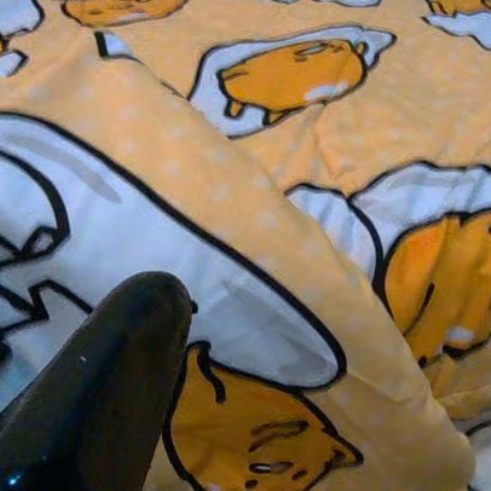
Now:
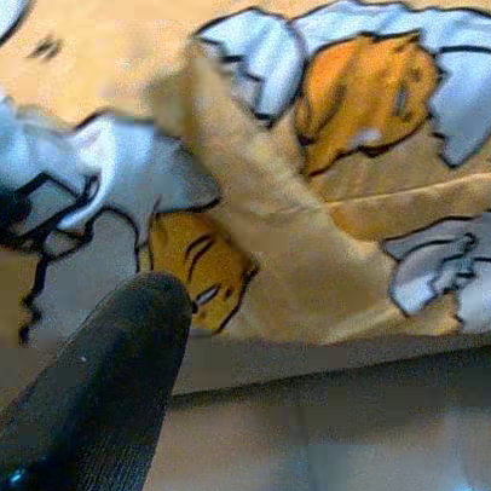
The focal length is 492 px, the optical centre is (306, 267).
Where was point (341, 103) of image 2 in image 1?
[429, 304]
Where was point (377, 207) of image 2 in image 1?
[456, 403]
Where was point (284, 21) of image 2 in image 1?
[343, 198]
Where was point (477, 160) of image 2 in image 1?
out of view
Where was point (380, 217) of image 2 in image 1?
[458, 410]
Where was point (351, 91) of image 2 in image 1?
[441, 288]
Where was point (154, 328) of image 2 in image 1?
on the gripper
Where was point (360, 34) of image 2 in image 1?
[447, 214]
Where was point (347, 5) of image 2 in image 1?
[420, 172]
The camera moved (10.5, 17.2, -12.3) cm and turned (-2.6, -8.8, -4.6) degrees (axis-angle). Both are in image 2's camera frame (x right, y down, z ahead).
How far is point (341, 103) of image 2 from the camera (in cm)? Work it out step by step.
Same point in image 1: (429, 304)
Lens distortion: small
Corrected for the turn = (429, 304) rotated by (2.6, 8.8, 4.6) degrees = (510, 296)
Shift in y = 296 - 103 = 193 px
Pixels from centre = 296 - 267 = 29 px
Depth = (focal length * move down - pixels from centre * move ahead) / shift = (492 * 17.2 - 29 * (-12.3)) / 193 = (8462.4 - (-356.7)) / 193 = 8819.1 / 193 = 45.7 cm
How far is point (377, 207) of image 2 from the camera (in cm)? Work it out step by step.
Same point in image 1: (456, 403)
Lens distortion: small
Corrected for the turn = (456, 403) rotated by (2.6, 8.8, 4.6) degrees = (529, 402)
Shift in y = 402 - 207 = 195 px
Pixels from centre = 402 - 267 = 135 px
Depth = (focal length * move down - pixels from centre * move ahead) / shift = (492 * 17.2 - 135 * (-12.3)) / 195 = (8462.4 - (-1660.5)) / 195 = 10122.9 / 195 = 51.9 cm
